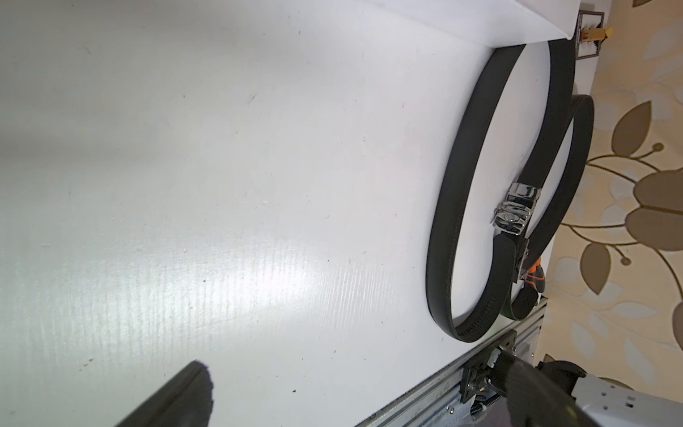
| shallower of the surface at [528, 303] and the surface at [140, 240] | surface at [140, 240] |
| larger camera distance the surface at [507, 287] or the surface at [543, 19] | surface at [507, 287] |
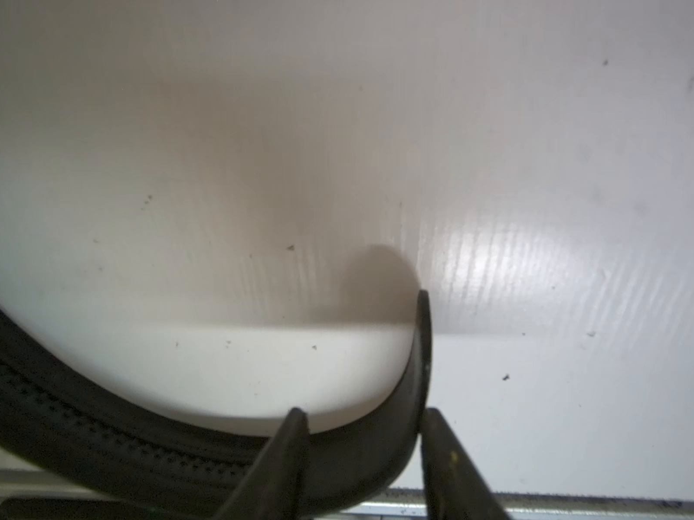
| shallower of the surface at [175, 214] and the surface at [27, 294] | surface at [175, 214] |
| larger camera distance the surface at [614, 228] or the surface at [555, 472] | surface at [555, 472] |
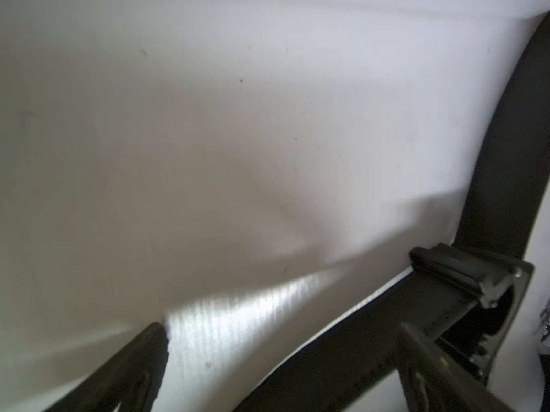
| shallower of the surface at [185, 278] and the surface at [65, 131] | surface at [65, 131] |
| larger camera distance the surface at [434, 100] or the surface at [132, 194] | surface at [434, 100] |
